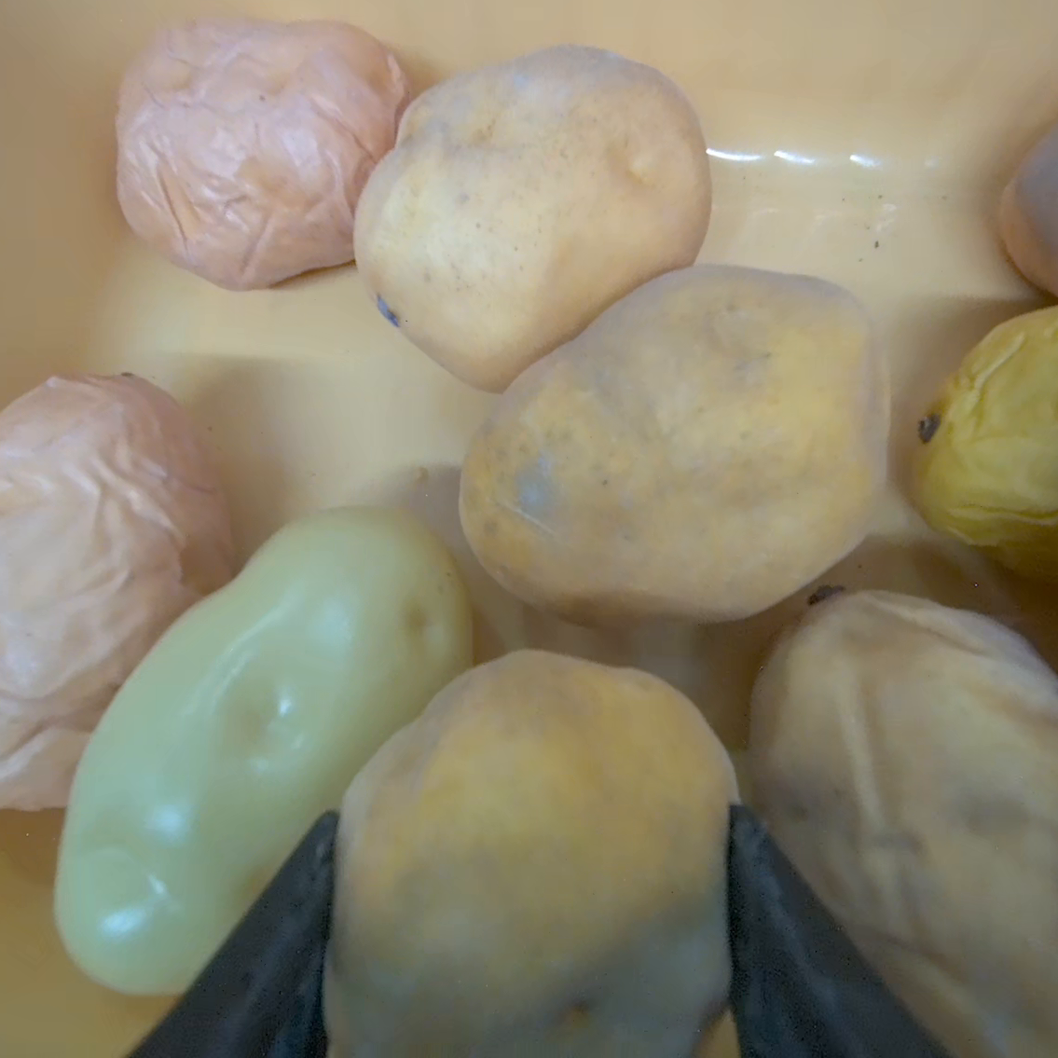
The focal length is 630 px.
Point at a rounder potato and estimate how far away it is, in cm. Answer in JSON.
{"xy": [539, 189], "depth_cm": 13.0}
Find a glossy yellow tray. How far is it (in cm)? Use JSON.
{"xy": [874, 65], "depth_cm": 17.3}
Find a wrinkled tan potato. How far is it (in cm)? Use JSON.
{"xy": [79, 539], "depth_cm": 12.8}
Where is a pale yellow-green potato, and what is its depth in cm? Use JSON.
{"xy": [303, 664], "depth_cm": 11.7}
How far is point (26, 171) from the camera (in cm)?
16.3
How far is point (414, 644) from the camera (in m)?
0.126
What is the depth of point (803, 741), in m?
0.114
